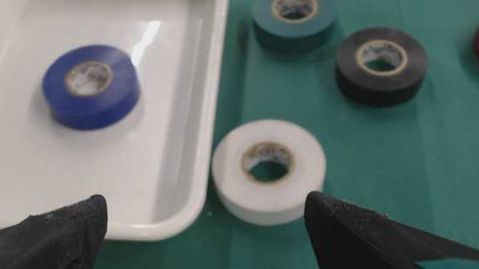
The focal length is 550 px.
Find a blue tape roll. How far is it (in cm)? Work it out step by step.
Location: (92, 90)
Endpoints: (46, 98), (136, 76)
Size in pixels = sqrt((136 - 46)^2 + (98 - 76)^2) = 93 px
Physical size: about 7.1 cm
Depth = focal length * physical size / size in pixels = 550 * 7.1 / 93 = 42.0 cm
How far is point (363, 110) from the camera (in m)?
0.410
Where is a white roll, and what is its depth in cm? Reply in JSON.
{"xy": [270, 202], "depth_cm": 35.4}
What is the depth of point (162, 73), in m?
0.453
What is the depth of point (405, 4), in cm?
46.7
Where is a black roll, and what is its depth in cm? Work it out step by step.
Location: (387, 83)
Endpoints: (336, 67), (427, 67)
Size in pixels = 427 - 336 = 91 px
Physical size: about 6.5 cm
Depth = focal length * physical size / size in pixels = 550 * 6.5 / 91 = 39.3 cm
